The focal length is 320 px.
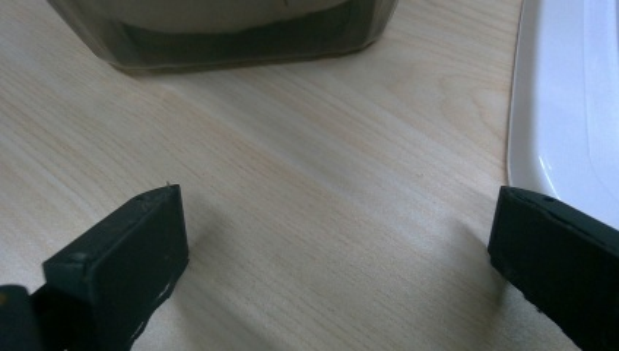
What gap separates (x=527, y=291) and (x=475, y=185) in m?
0.042

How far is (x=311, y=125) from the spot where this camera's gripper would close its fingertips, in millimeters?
27

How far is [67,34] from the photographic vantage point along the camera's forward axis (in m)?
0.139

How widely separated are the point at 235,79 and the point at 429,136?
3.09 inches

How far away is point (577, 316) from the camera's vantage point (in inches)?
2.44

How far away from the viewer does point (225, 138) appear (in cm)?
11.5

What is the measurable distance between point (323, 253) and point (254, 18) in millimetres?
81

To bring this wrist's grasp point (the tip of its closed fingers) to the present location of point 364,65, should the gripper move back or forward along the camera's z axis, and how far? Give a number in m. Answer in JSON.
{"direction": "forward", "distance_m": 0.020}

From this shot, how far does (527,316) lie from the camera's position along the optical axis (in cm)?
8.9

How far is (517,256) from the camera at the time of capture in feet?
0.246

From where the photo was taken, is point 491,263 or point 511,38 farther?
point 511,38

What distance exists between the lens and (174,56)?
0.116m

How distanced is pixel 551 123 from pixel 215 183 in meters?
0.118

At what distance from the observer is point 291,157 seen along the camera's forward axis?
0.112 m

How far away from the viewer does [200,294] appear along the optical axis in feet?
0.298

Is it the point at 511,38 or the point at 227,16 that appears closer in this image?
the point at 227,16

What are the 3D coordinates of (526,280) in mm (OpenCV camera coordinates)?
(50, 24, 73)

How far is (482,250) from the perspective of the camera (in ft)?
0.319

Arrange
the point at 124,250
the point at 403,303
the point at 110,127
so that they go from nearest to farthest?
the point at 124,250
the point at 403,303
the point at 110,127

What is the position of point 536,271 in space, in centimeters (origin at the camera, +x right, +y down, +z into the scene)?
(5.1, 2.1, 7.0)

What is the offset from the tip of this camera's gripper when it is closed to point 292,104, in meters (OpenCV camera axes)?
(-0.015, -0.034, 0.010)

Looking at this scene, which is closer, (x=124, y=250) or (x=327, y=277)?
(x=124, y=250)

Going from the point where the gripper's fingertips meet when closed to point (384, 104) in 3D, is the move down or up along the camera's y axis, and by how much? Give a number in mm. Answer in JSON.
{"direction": "up", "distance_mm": 34}

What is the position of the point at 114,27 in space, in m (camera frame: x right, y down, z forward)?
(-0.062, -0.047, 0.101)

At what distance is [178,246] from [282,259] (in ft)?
0.103

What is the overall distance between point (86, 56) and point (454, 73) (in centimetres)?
15.4

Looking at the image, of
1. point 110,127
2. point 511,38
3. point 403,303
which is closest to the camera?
point 403,303
